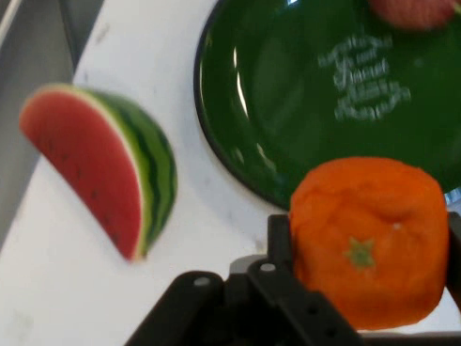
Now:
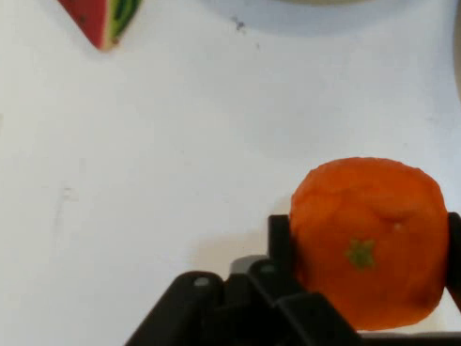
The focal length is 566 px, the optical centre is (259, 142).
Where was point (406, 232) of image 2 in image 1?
moved
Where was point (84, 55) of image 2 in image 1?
[115, 266]
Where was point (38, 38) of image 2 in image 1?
[72, 247]
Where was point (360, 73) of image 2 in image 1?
hidden
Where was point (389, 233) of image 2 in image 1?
moved
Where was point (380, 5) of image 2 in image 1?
hidden
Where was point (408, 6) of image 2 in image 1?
hidden
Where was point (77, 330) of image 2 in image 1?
out of view
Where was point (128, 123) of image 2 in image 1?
hidden
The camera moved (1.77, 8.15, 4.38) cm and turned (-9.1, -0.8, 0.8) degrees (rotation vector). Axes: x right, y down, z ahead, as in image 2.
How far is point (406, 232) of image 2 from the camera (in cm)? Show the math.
In image 1: it moved, so can't triangulate
Depth by eye ≈ 15.5 cm
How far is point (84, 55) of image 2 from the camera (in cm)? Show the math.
In image 1: (115, 266)
Lens distortion: small
Corrected for the turn = (115, 266) rotated by (9.1, 0.8, -0.8) degrees = (128, 176)
Parallax in y = 176 - 55 = 121 px
Pixels from centre = 176 - 142 = 34 px
Depth = (focal length · move down - pixels from centre · move ahead) / parallax = (566 · 8.15 - 34 · 4.38) / 121 = (4612.9 - 148.92) / 121 = 4463.98 / 121 = 36.9 cm
